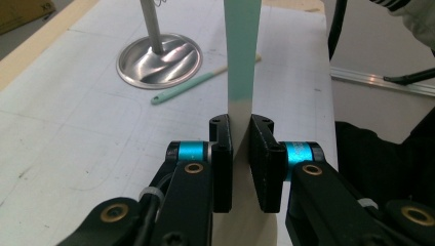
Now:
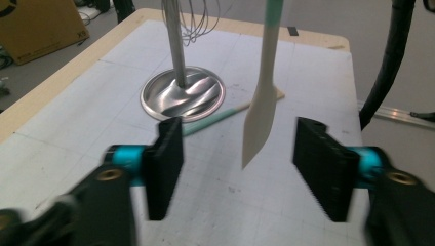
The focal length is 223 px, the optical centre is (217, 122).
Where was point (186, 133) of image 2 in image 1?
[165, 98]
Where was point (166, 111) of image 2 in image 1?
[145, 78]
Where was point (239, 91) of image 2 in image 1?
[216, 56]
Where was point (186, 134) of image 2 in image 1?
[165, 99]
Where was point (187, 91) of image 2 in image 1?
[164, 59]
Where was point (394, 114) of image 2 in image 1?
[369, 79]
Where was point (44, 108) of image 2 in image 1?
[14, 81]
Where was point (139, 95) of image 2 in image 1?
[114, 64]
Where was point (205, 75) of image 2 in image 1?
[182, 41]
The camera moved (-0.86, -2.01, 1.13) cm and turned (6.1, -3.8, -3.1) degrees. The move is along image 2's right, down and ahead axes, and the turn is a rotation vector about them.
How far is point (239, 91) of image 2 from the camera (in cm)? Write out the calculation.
Match in image 1: (216, 56)
Lens distortion: small
Without the rotation = (216, 56) rotated by (-6.1, 3.8, 3.1) degrees = (234, 81)
Disparity in y = 81 − 91 = -10 px
Pixels from centre = 81 − 122 = -41 px
Depth = (focal length × move down − pixels from centre × move ahead) / disparity = (223 × (-2.01) − (-41) × 1.13) / (-10) = (-448.23 − (-46.33)) / (-10) = -401.9 / (-10) = 40.2 cm
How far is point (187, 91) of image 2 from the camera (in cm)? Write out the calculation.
Match in image 1: (164, 59)
Lens distortion: small
Without the rotation = (164, 59) rotated by (-6.1, 3.8, 3.1) degrees = (183, 82)
Disparity in y = 82 − 91 = -9 px, too small to triangulate
Estimated depth ≈ 38.7 cm
